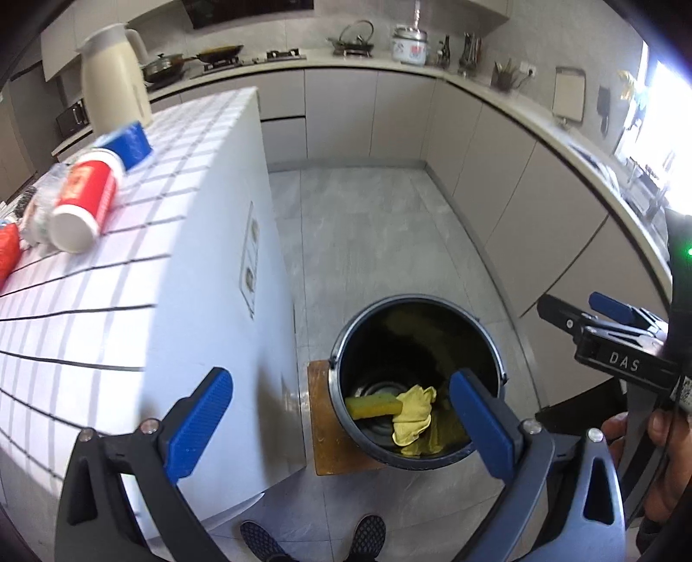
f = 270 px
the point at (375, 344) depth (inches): 17.4
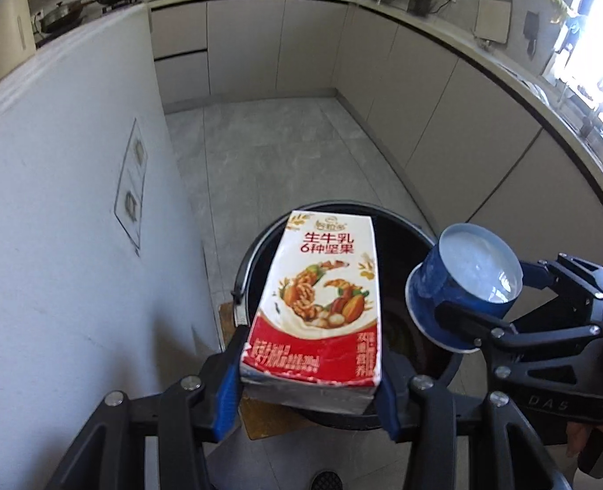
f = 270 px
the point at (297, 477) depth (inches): 23.8
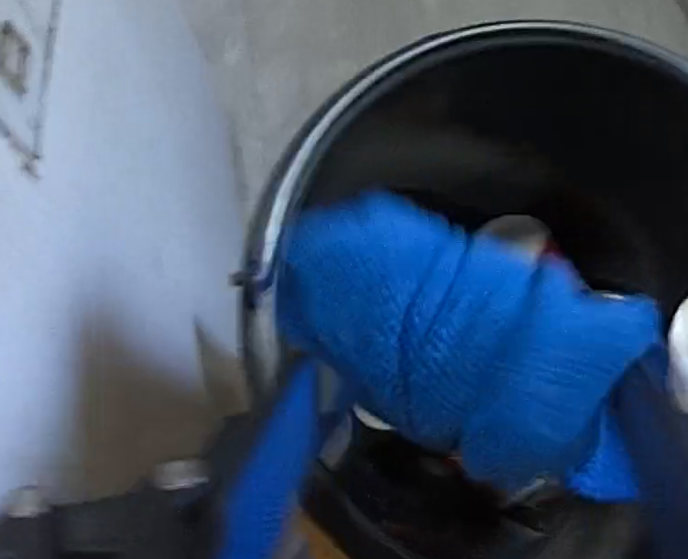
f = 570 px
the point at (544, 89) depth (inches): 9.2
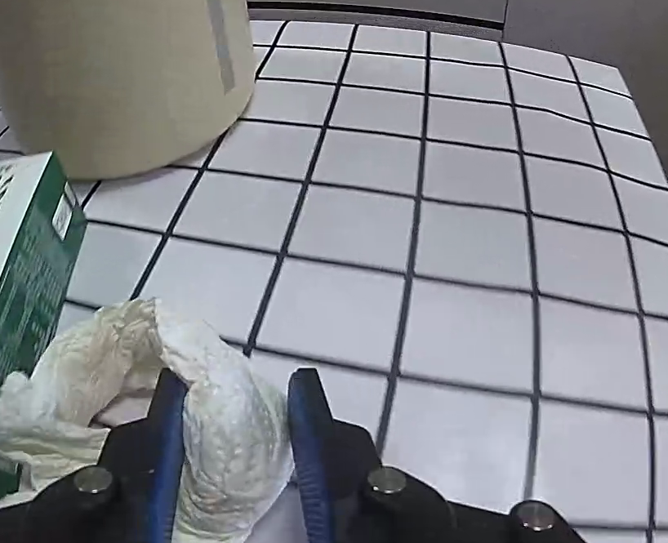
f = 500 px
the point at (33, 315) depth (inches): 5.4
